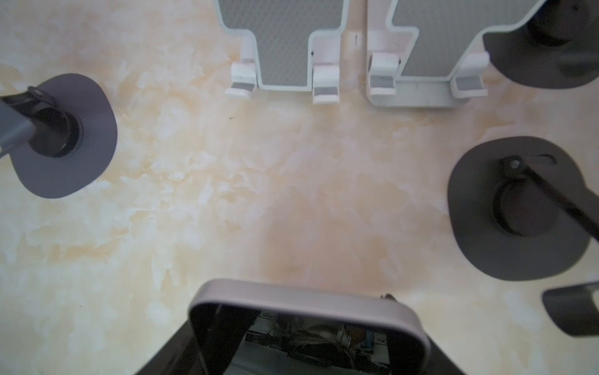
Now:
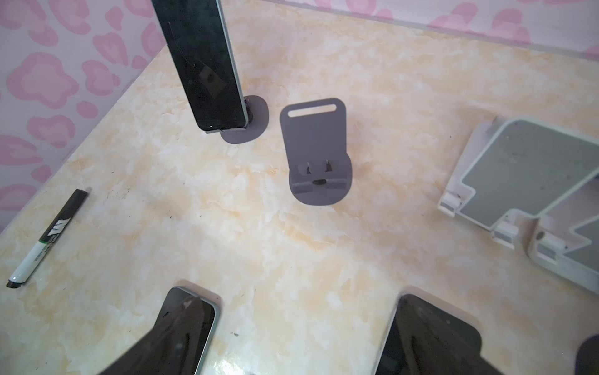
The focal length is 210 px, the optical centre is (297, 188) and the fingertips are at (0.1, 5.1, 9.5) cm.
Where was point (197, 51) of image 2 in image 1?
out of view
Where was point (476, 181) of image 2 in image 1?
[243, 13]
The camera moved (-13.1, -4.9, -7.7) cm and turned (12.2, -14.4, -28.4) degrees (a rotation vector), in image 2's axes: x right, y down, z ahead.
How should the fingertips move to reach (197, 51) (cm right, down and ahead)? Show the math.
Match in image 1: out of view, so can't triangulate
Estimated depth: about 23.1 cm
Right of the camera: about -11.0 cm
Down from the camera: about -14.0 cm
From the fingertips = (right, down, depth) - fingertips = (-11.0, -14.0, 23.1) - (0.1, 5.1, 9.5) = (-11.1, -19.1, 13.6) cm
Is that point where the fingertips would close? no
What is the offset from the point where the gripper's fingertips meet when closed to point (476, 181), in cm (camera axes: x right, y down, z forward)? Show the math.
Match in image 1: (243, 13)
Lens distortion: small
With the camera's turn undone = (243, 13) rotated by (-12.2, 14.4, 28.4) degrees = (367, 83)
Shift in x = 367 - 476 = -109 px
Pixels from centre = 367 - 297 = 70 px
Depth = (focal length * move right - pixels from centre * move ahead) / shift = (210 * (-13.1) - 70 * (-7.7)) / (-109) = (-2751 - (-539)) / (-109) = -2212 / (-109) = 20.3 cm
Right of the camera = (x - centre x) * depth / focal length = (476 - 297) * 20.3 / 210 = 17.3 cm
Down from the camera = (y - centre y) * depth / focal length = (181 - 188) * 20.3 / 210 = -0.7 cm
From the fingertips = (right, down, depth) - fingertips = (17.3, -0.7, 20.3) - (0.1, 5.1, 9.5) = (17.2, -5.8, 10.8) cm
Is that point where the fingertips would close? no
